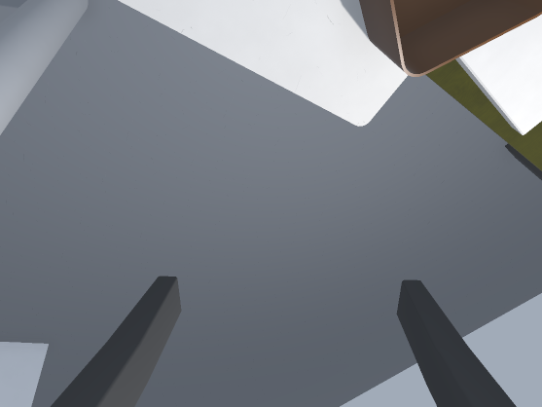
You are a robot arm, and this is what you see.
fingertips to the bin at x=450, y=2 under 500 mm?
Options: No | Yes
Yes
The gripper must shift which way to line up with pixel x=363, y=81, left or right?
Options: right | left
right
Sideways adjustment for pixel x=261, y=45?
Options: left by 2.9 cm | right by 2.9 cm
left by 2.9 cm
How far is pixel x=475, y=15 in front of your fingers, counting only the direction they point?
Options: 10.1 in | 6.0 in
10.1 in
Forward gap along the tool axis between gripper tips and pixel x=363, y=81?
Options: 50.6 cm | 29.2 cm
29.2 cm
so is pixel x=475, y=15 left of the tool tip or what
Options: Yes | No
No
